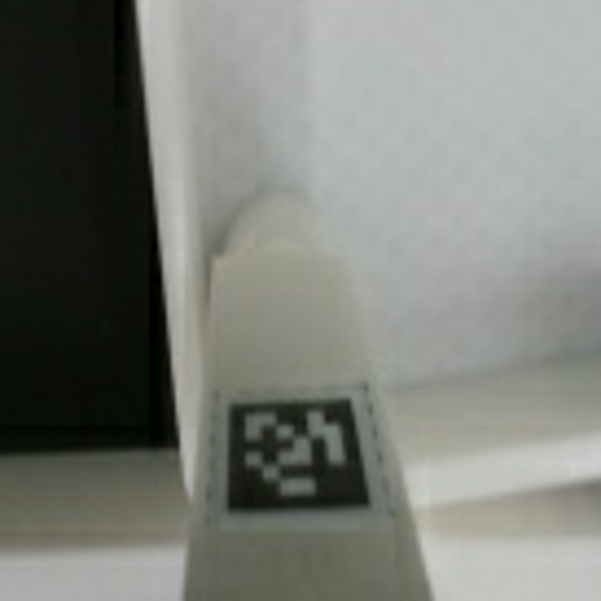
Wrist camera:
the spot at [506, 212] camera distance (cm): 18.6
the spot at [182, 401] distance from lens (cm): 16.2
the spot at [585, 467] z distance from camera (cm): 17.1
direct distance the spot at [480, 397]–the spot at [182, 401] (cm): 8.0
